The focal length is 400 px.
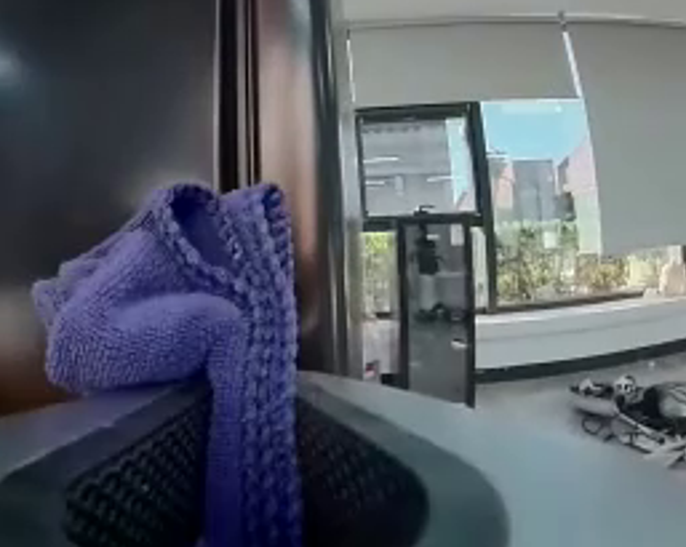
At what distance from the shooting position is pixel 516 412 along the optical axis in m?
2.32

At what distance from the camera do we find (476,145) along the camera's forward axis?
286.3 cm

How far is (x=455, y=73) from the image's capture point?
2.79 meters

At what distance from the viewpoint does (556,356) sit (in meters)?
2.84

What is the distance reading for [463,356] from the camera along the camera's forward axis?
2.27 metres

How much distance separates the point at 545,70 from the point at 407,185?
1443 millimetres

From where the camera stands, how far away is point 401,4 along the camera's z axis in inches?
102.10

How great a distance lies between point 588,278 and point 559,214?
56.3 cm

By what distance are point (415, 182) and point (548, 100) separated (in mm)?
1252

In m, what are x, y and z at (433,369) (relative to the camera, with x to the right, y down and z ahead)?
(0.495, 0.525, 2.286)

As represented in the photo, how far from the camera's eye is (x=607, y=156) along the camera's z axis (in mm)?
2919

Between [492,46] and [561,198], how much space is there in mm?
1266

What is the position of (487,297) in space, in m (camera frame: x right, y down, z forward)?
(1.045, 0.192, 3.018)

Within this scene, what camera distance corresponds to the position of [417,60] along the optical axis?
2769mm

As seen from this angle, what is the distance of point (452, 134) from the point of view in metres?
2.86

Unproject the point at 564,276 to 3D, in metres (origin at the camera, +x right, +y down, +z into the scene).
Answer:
(1.706, 0.072, 3.099)

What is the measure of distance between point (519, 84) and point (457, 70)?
1.607 feet
